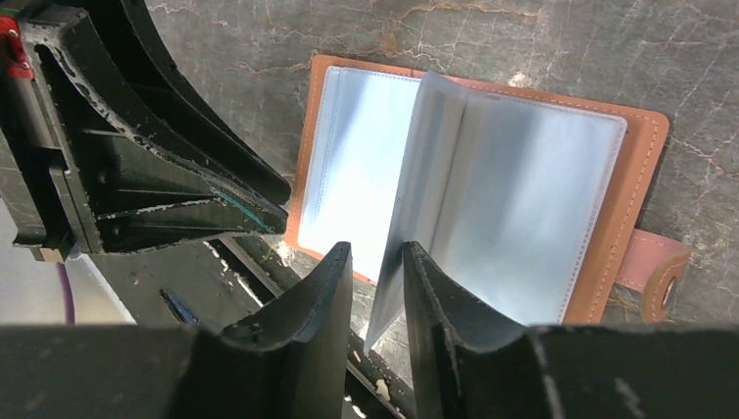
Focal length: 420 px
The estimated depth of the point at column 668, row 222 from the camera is 14.3 cm.
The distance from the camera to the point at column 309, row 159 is 22.3 cm.
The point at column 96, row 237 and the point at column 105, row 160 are 3.3 cm apart.
